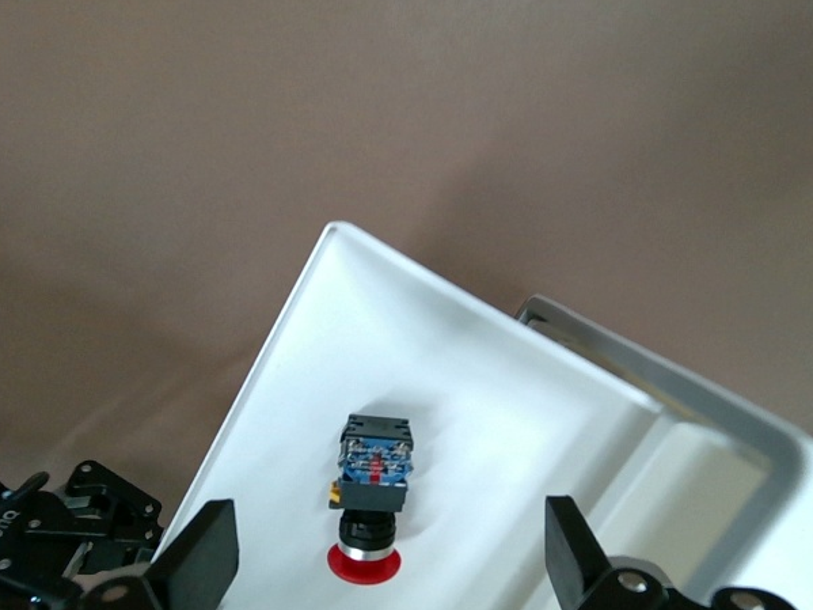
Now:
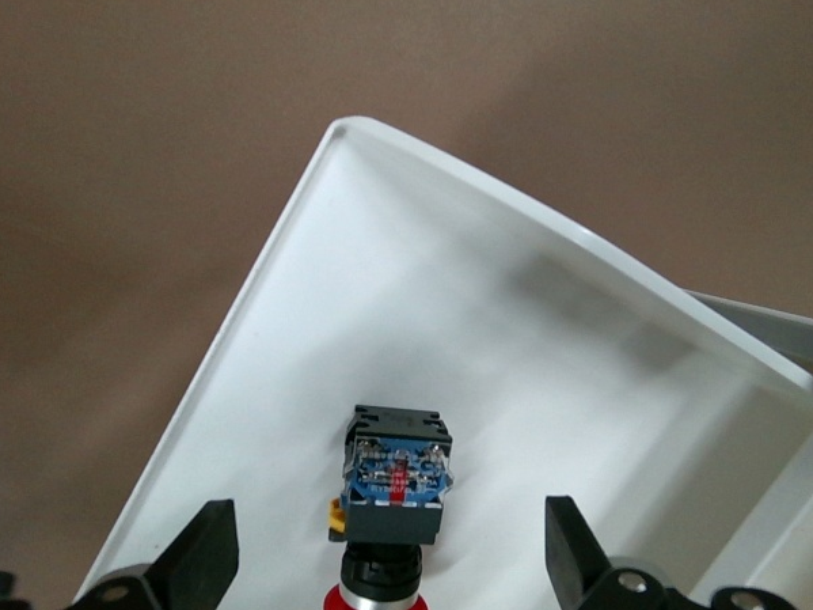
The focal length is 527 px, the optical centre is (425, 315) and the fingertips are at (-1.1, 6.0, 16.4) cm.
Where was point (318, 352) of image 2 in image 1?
[322, 378]
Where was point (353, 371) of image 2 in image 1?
[346, 390]
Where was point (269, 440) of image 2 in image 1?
[288, 439]
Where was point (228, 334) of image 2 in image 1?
[259, 367]
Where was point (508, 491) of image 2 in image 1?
[461, 477]
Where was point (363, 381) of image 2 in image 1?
[354, 397]
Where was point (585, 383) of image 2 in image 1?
[515, 399]
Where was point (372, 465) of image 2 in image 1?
[357, 456]
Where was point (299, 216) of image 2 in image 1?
[306, 285]
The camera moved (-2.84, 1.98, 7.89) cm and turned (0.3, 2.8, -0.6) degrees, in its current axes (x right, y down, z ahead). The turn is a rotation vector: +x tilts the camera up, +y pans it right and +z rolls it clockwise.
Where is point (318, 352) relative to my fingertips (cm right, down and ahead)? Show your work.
Same point in image 1: (322, 378)
Lens distortion: small
Without the rotation = (322, 378) rotated by (-0.3, -2.8, 0.6) degrees = (294, 380)
Parallax in y = 380 − 352 = 28 px
Pixels from centre = 380 − 315 = 65 px
Depth = (focal length × move down − pixels from centre × move ahead) / parallax = (527 × 1.98 − 65 × 7.89) / 28 = (1043.46 − 512.85) / 28 = 530.61 / 28 = 19.0 cm
Right of the camera = (x − centre x) × depth / focal length = (318 − 425) × 19.0 / 527 = -3.9 cm
Down from the camera = (y − centre y) × depth / focal length = (352 − 315) × 19.0 / 527 = 1.3 cm
Offset = (right, down, depth) − fingertips = (-3.9, 1.3, 19.0) − (-1.1, 6.0, 16.4) = (-2.8, -4.7, 2.6) cm
Between the fingers? no
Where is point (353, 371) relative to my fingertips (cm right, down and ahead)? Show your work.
Same point in image 1: (346, 390)
Lens distortion: small
Without the rotation = (346, 390) rotated by (-0.3, -2.8, 0.6) degrees = (319, 393)
Parallax in x = 319 − 353 = -34 px
Pixels from centre = 319 − 425 = -106 px
Depth = (focal length × move right − pixels from centre × move ahead) / parallax = (527 × (-2.84) − (-106) × 7.89) / (-34) = (-1496.68 − (-836.34)) / (-34) = -660.34 / (-34) = 19.4 cm
Right of the camera = (x − centre x) × depth / focal length = (353 − 425) × 19.4 / 527 = -2.7 cm
Down from the camera = (y − centre y) × depth / focal length = (371 − 315) × 19.4 / 527 = 2.1 cm
Offset = (right, down, depth) − fingertips = (-2.7, 2.1, 19.4) − (-1.1, 6.0, 16.4) = (-1.6, -3.9, 3.0) cm
Between the fingers? no
